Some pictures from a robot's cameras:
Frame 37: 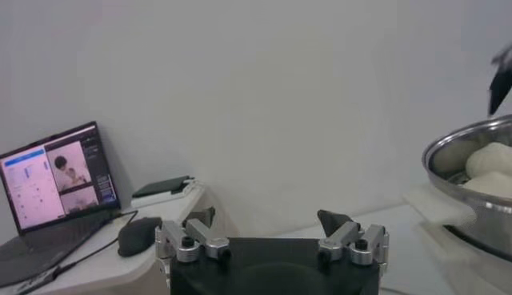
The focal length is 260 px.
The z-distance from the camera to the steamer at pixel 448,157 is 43.2 cm.
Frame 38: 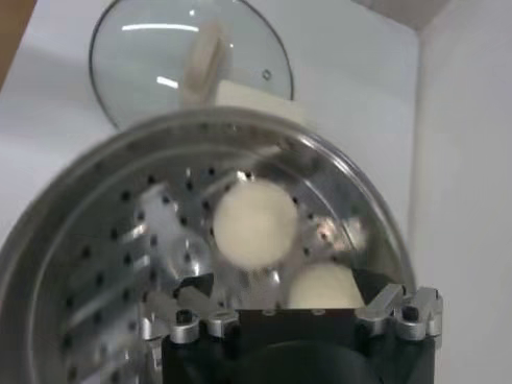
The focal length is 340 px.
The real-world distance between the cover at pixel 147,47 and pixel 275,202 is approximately 34.3 cm.
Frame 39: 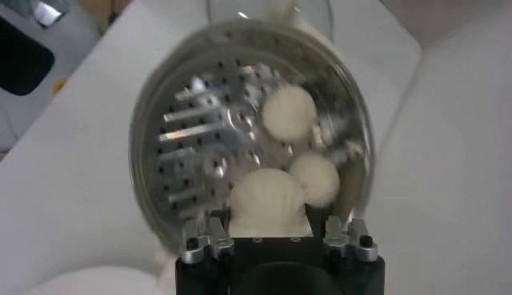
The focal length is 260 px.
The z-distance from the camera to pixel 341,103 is 37.0 cm.
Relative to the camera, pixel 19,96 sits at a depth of 80.6 cm.
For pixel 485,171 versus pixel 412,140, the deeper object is pixel 412,140.
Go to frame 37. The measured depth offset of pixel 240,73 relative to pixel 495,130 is 22.2 cm.
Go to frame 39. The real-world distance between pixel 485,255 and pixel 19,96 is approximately 119.2 cm.
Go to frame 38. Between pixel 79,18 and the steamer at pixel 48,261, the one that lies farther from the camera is pixel 79,18.
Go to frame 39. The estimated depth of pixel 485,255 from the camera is 37.4 cm.
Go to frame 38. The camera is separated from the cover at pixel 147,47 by 49.3 cm.
